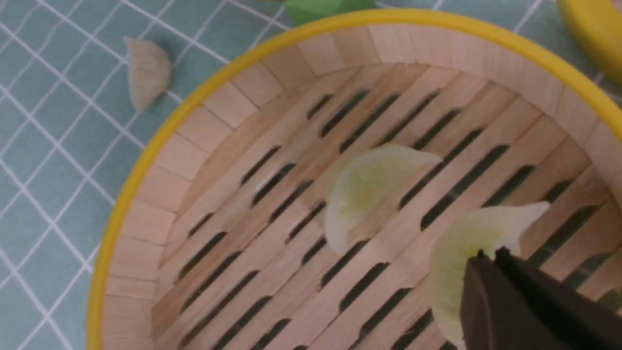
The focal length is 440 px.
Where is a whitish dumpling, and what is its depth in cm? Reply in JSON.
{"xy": [149, 63], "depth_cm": 30.5}
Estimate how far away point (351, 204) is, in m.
0.186
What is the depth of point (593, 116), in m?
0.155
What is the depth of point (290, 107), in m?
0.234
